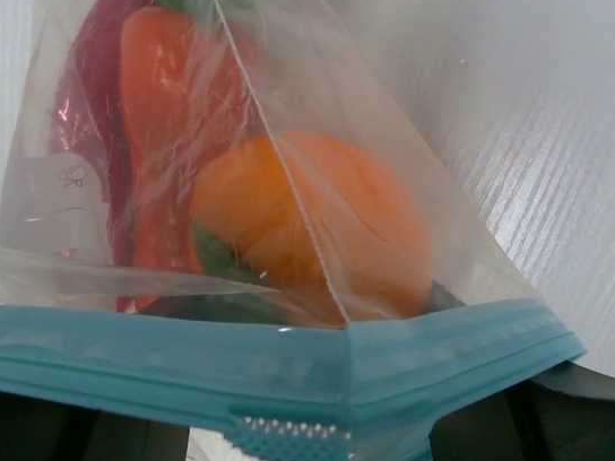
> What's the camera depth reading for the round orange seen at 311,222, in centimeters?
11.4 centimetres from the camera.
> How far into the scene is the spot at pixel 301,23, counting from the camera, in centimeters?
Its depth is about 14.9 centimetres.
> Guess how far the spot at pixel 450,51 is from the lens. I need it in centimeters.
The camera is 14.4 centimetres from the spot at pixel 450,51.
> Of the spot at pixel 514,442 and the spot at pixel 534,280, which sits deeper in the scene?
the spot at pixel 534,280
